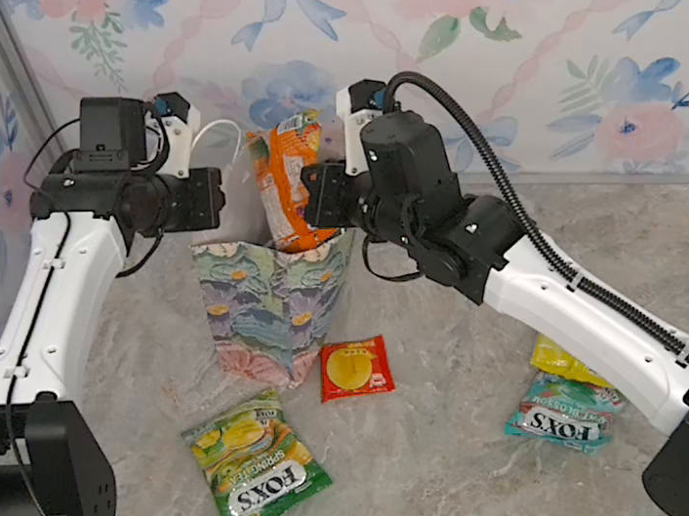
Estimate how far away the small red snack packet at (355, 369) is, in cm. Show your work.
Real span ≈ 9.9 cm
Opposite edges: (319, 375), (391, 363)
Span in the image = √((391 − 319)² + (375 − 363)²) = 73 px
Focal length ≈ 730 px
Distance = focal length × real span ÷ span in the image = 730 × 9.9 ÷ 73 = 99.0 cm
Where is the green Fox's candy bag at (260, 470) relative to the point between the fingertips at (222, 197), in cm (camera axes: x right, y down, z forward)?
4.4, 33.0, 1.0
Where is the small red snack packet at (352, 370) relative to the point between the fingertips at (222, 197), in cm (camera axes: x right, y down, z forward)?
15.3, 22.5, 11.6
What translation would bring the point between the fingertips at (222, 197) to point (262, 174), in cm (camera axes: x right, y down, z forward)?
5.1, -2.6, -2.0
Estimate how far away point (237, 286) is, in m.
0.86
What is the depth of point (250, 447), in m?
0.90
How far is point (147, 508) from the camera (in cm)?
88.3
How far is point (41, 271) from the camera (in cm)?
54.4
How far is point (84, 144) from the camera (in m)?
0.66
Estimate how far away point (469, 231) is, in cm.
60.3
